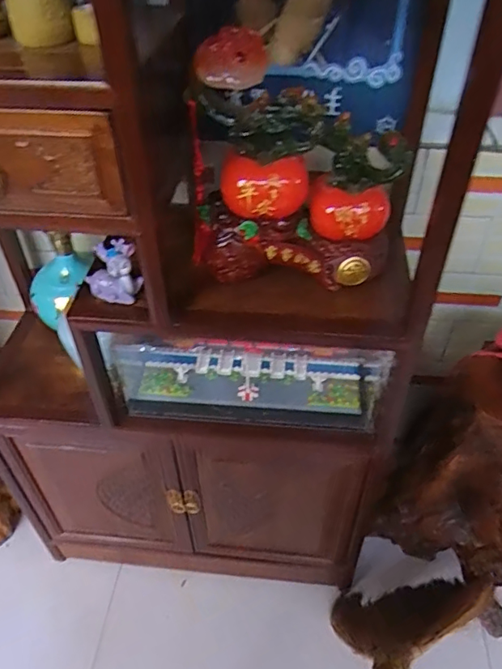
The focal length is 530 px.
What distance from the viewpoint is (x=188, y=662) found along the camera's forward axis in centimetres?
119.5

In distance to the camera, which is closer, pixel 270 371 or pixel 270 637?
pixel 270 371

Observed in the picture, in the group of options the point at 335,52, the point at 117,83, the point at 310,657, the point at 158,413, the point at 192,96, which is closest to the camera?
the point at 117,83

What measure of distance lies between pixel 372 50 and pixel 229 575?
3.639ft

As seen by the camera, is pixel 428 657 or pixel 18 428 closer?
pixel 18 428

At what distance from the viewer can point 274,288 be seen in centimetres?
73.1

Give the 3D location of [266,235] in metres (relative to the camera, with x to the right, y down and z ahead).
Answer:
(0.020, -0.126, 0.673)

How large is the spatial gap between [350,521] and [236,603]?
1.326 ft

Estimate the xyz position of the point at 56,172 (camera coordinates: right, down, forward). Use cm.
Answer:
(-19.6, -16.3, 53.5)

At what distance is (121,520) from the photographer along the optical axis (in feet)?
3.63

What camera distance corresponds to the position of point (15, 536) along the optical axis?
1.37 m

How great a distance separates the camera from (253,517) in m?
1.05

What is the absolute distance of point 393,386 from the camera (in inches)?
29.72

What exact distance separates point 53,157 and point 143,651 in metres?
1.14

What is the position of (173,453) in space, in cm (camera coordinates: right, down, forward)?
(-13.2, 20.3, 90.7)

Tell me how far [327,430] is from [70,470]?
0.48 meters

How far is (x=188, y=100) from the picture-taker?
0.60 metres

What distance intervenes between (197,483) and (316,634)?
485mm

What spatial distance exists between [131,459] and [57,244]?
393 mm

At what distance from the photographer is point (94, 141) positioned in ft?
1.66

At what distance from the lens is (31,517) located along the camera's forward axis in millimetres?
1157

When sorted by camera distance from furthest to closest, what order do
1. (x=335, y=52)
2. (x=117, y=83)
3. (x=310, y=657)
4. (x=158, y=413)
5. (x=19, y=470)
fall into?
1. (x=310, y=657)
2. (x=19, y=470)
3. (x=158, y=413)
4. (x=335, y=52)
5. (x=117, y=83)

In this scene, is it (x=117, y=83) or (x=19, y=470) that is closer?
(x=117, y=83)
